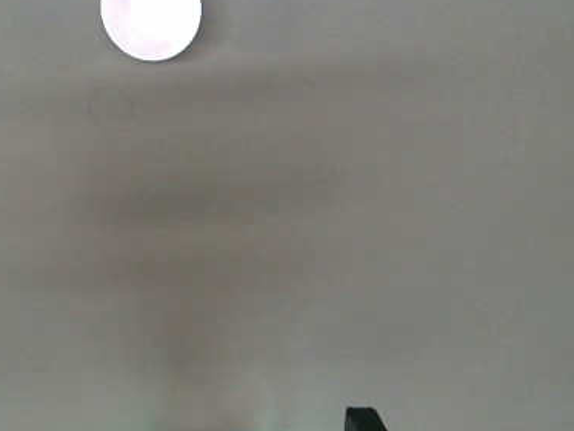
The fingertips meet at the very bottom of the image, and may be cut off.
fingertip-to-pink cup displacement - Left: 39 mm, up: 189 mm, forward: 357 mm
